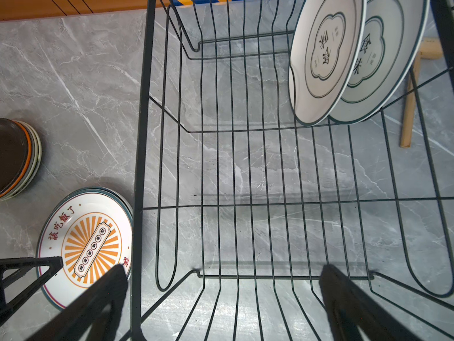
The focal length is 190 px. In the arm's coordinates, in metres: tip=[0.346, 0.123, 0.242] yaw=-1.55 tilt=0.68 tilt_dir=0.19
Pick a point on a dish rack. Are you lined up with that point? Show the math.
Dish rack: at (259, 201)
Where the gripper would land if lowered vertically: (242, 227)
Gap right in the picture ≈ 0.030 m
Gap up in the picture ≈ 0.038 m
Picture right, in the arm's axes = (cos(yaw), sin(yaw)) = (cos(-1.55), sin(-1.55)) = (0.021, -1.000)
Picture up, in the arm's axes = (-sin(yaw), cos(yaw)) = (1.000, 0.021)
Move = gap right × picture right + gap up × picture up = 0.030 × (0.021, -1.000) + 0.038 × (1.000, 0.021) = (0.039, -0.029) m
New position = tip + move = (0.346, 0.123) + (0.039, -0.029) = (0.385, 0.094) m
Length of the move = √(0.039² + (-0.029)²) = 0.049 m
Lined up (within 0.02 m)? 0.049 ≥ 0.02, so no
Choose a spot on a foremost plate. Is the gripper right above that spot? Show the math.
Foremost plate: at (329, 27)
Where the gripper would land if lowered vertically: (242, 227)
Gap right in the picture ≈ 0.121 m
Gap up in the picture ≈ 0.240 m
Picture right, in the arm's axes = (cos(yaw), sin(yaw)) = (cos(-1.55), sin(-1.55)) = (0.021, -1.000)
Picture up, in the arm's axes = (-sin(yaw), cos(yaw)) = (1.000, 0.021)
Move = gap right × picture right + gap up × picture up = 0.121 × (0.021, -1.000) + 0.240 × (1.000, 0.021) = (0.243, -0.116) m
New position = tip + move = (0.346, 0.123) + (0.243, -0.116) = (0.589, 0.007) m
Length of the move = √(0.243² + (-0.116)²) = 0.269 m
Lined up (within 0.02 m)? 0.269 ≥ 0.02, so no
